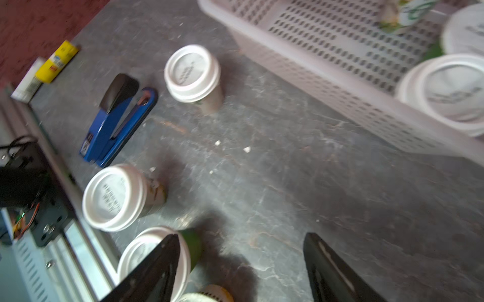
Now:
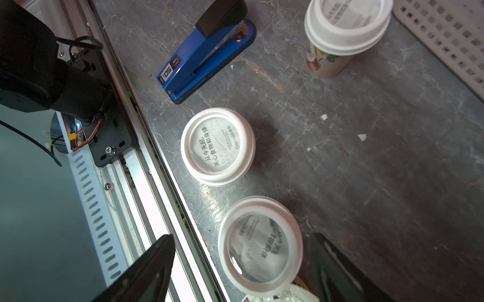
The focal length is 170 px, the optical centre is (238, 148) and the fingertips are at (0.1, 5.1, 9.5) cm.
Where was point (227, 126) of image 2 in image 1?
[121, 178]
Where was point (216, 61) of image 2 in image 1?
[130, 124]
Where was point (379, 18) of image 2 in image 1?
[206, 71]
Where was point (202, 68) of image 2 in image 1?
[119, 134]
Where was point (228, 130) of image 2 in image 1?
[123, 181]
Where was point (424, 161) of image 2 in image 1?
[293, 154]
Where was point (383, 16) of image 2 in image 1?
[207, 69]
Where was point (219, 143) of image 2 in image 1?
[119, 193]
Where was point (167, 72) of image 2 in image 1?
[85, 146]
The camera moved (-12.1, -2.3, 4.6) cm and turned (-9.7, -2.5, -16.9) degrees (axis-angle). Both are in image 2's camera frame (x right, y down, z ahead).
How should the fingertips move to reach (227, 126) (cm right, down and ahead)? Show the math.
In image 1: (121, 178)
Lens distortion: small
Without the rotation = (121, 178) rotated by (9.7, 2.5, 16.9) degrees = (132, 116)
Parallax in x = 132 - 227 = -95 px
Pixels from centre = 132 - 238 = -106 px
Depth = (focal length × move right - pixels from centre × move ahead) / parallax = (170 × (-12.1) - (-106) × 4.6) / (-95) = (-2057 - (-487.6)) / (-95) = -1569.4 / (-95) = 16.5 cm
Right of the camera ≈ -1.1 cm
Down from the camera ≈ -1.9 cm
From the fingertips = (right, down, depth) - fingertips = (-1.1, -1.9, 16.5) - (0.1, 5.1, 9.5) = (-1.2, -7.0, 7.0) cm
Between the fingers? no
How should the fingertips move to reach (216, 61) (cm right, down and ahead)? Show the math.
In image 1: (130, 124)
Lens distortion: small
Without the rotation = (130, 124) rotated by (9.7, 2.5, 16.9) degrees = (151, 64)
Parallax in x = 151 - 216 = -65 px
Pixels from centre = 151 - 238 = -87 px
Depth = (focal length × move right - pixels from centre × move ahead) / parallax = (170 × (-12.1) - (-87) × 4.6) / (-65) = (-2057 - (-400.2)) / (-65) = -1656.8 / (-65) = 25.5 cm
Right of the camera ≈ -3.3 cm
Down from the camera ≈ -12.2 cm
From the fingertips = (right, down, depth) - fingertips = (-3.3, -12.2, 25.5) - (0.1, 5.1, 9.5) = (-3.4, -17.3, 16.0) cm
Between the fingers? no
